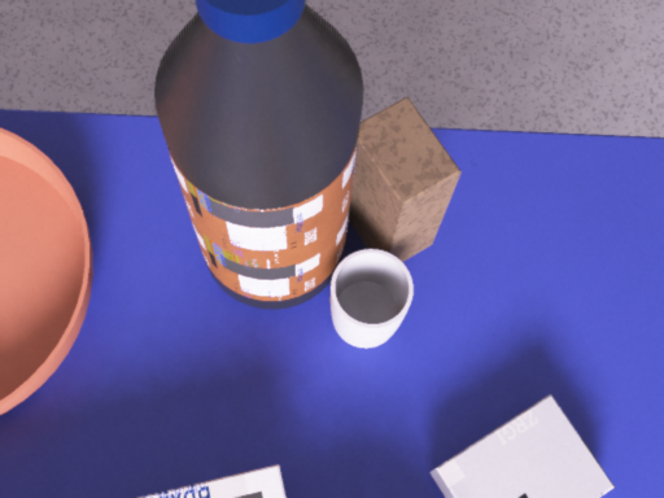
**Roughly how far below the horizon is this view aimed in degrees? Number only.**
71

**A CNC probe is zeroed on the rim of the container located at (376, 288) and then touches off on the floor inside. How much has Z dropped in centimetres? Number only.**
4

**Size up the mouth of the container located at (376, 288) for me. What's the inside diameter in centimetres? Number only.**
3

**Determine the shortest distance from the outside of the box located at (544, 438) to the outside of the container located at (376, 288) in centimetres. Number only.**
6

